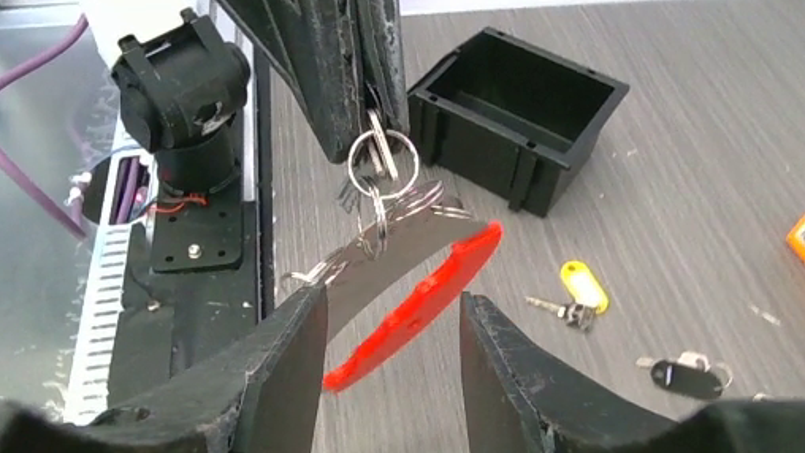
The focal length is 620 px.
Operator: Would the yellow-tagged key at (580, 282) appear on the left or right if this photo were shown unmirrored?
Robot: Right.
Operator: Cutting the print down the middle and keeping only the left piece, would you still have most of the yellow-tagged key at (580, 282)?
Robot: No.
